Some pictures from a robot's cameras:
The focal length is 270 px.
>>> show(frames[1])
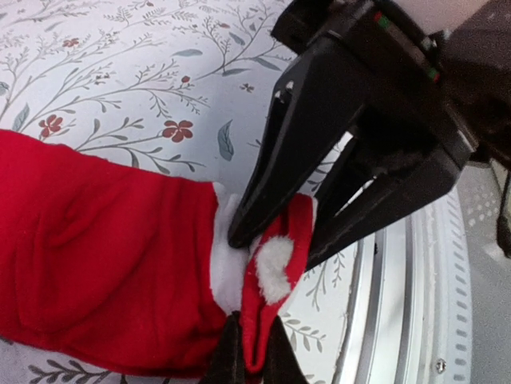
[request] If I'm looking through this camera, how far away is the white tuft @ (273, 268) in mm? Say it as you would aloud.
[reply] Eighty-five millimetres
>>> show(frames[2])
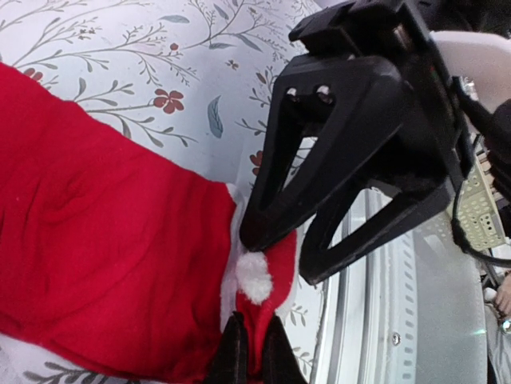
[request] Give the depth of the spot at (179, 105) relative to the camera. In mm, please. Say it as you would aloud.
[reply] One hundred thirty-five millimetres
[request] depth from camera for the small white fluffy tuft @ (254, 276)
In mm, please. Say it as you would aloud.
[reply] Eighty-three millimetres
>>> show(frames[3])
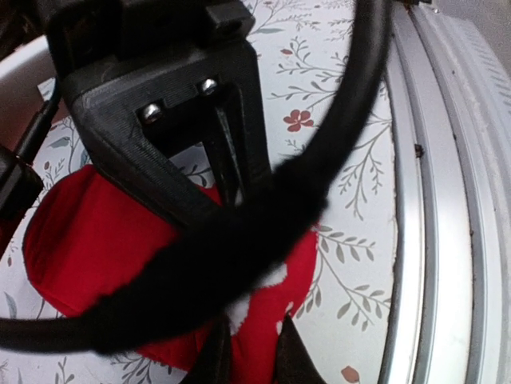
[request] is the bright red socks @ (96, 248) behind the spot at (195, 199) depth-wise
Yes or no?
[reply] Yes
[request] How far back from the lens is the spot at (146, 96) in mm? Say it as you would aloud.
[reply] Seventy-two millimetres
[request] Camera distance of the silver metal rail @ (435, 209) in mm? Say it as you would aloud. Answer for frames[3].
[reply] One hundred sixteen millimetres
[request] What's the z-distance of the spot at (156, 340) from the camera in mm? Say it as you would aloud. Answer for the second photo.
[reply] Seventy-six millimetres
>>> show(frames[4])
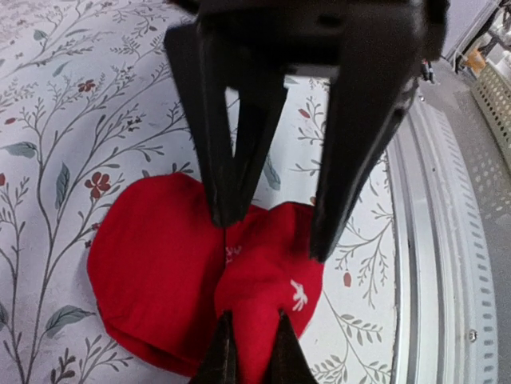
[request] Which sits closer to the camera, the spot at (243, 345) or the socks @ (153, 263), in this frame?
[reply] The spot at (243, 345)
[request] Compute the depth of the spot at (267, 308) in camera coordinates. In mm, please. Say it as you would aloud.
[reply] Seventy-nine millimetres
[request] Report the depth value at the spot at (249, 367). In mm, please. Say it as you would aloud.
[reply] Sixty-one millimetres
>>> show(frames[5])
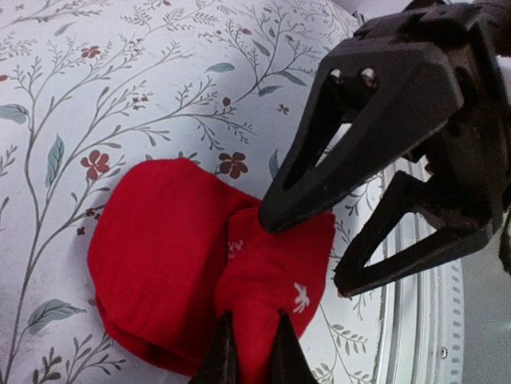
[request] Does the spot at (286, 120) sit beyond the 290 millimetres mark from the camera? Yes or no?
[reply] No
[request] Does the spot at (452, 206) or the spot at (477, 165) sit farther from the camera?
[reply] The spot at (452, 206)
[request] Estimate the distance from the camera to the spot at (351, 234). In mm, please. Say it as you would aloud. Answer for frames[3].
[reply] One hundred eighteen millimetres
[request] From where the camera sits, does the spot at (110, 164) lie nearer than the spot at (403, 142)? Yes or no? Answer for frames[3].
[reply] Yes
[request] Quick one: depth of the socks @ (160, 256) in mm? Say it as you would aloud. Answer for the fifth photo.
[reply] Ninety-nine millimetres
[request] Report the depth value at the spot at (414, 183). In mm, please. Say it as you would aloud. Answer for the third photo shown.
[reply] One hundred twenty-six millimetres
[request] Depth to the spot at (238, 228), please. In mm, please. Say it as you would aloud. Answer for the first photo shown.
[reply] Ninety-seven millimetres
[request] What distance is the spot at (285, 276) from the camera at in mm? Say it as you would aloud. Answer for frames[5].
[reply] Ninety-one millimetres
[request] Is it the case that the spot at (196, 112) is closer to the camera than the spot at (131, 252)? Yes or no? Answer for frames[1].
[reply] No
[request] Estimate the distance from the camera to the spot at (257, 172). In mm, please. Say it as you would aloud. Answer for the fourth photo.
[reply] One hundred twenty-six millimetres
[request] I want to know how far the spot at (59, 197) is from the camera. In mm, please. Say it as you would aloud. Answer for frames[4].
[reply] One hundred nineteen millimetres
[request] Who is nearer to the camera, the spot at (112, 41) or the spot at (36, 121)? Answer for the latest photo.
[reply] The spot at (36, 121)
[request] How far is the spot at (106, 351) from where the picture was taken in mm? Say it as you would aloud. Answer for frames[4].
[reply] Ninety-one millimetres
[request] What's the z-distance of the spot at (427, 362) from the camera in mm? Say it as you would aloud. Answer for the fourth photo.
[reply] One hundred twenty-two millimetres
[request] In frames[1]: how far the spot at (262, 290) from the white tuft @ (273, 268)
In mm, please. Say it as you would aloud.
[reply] Eight millimetres
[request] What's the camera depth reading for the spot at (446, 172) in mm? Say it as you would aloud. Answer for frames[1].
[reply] Seventy-seven millimetres
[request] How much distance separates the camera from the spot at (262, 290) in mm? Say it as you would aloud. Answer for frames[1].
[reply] Eighty millimetres
